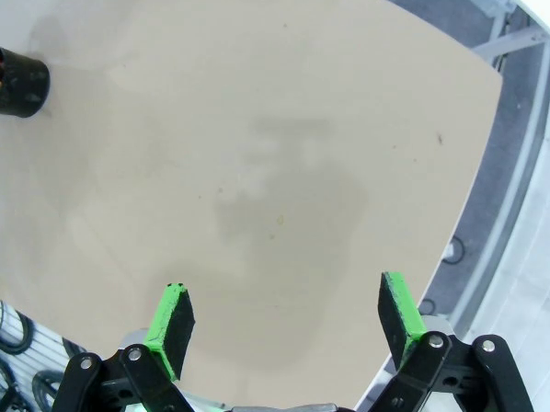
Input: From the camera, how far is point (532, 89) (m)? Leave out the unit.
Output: 1.202
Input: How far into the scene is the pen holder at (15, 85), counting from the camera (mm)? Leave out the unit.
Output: 279
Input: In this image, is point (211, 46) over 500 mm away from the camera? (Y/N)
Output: N.
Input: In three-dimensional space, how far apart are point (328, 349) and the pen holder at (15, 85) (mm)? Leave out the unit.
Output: 524
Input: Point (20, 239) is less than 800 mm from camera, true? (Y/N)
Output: Y.
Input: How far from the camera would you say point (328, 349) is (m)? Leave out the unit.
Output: 0.431
